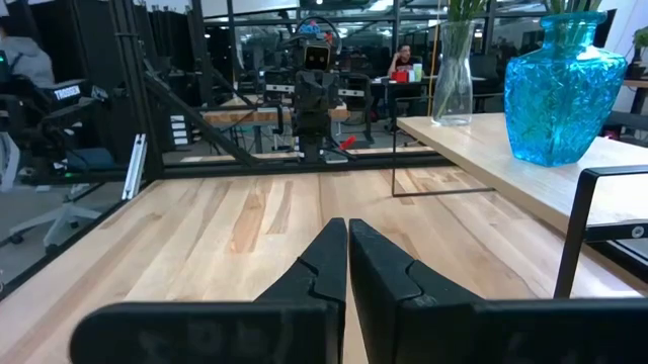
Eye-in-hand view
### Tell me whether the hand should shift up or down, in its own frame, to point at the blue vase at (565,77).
Go up.

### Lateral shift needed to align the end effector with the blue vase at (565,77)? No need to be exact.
Looks like 19 cm to the right.

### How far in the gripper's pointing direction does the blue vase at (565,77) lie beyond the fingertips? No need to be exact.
18 cm.

